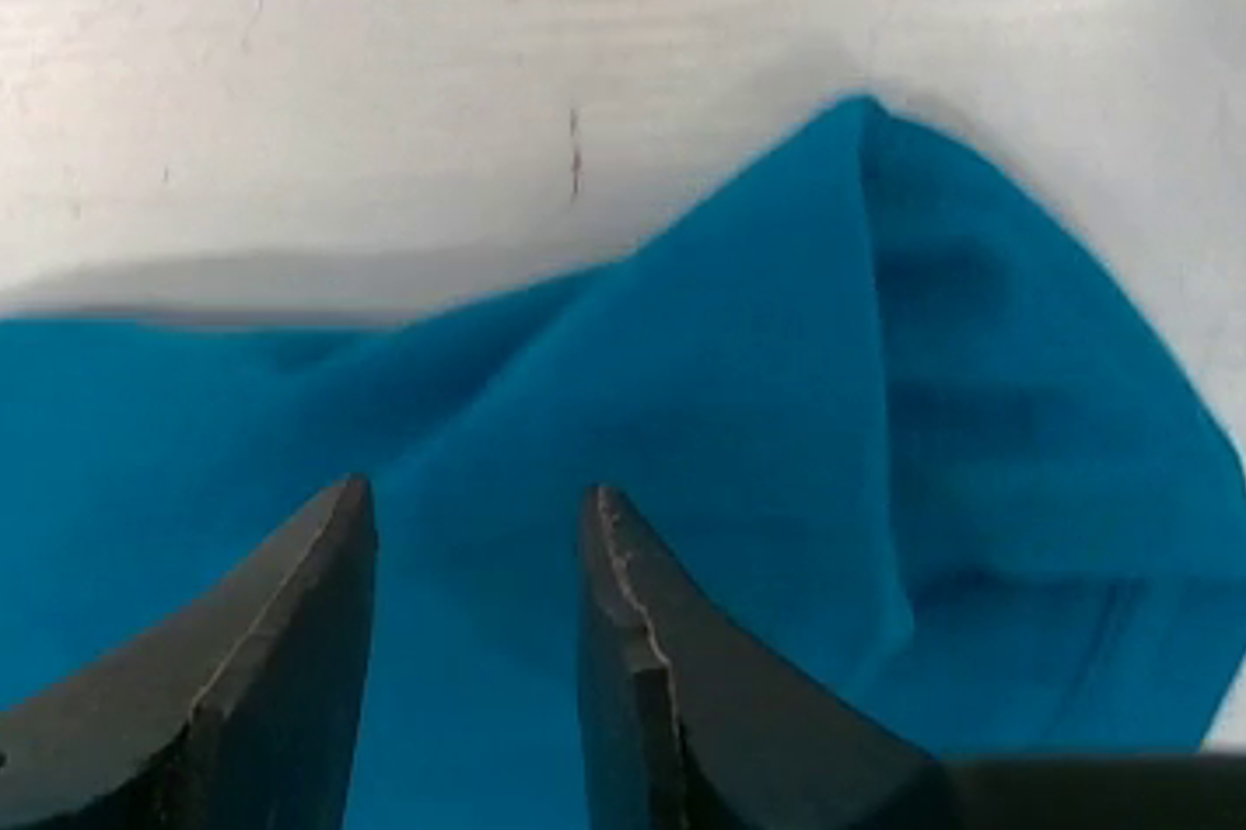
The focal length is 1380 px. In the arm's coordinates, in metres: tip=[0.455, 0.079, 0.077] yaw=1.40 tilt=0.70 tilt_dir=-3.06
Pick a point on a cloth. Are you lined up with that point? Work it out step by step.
Cloth: at (897, 418)
Where the gripper would land if it went straight down: (544, 431)
Error right in the picture ≈ 0.046 m
Error up in the picture ≈ 0.003 m
Picture right, in the arm's axes = (cos(yaw), sin(yaw)) = (cos(1.40), sin(1.40)) = (0.170, 0.985)
Picture up, in the arm's axes = (-sin(yaw), cos(yaw)) = (-0.985, 0.170)
Move = error right · picture right + error up · picture up = 0.046 · (0.170, 0.985) + 0.003 · (-0.985, 0.170) = (0.005, 0.046) m
Goal = tip + move = (0.455, 0.079) + (0.005, 0.046) = (0.460, 0.125) m
Distance to move = √(0.005² + 0.046²) = 0.046 m
Lined up (within 0.02 m)? 0.046 ≥ 0.02, so no
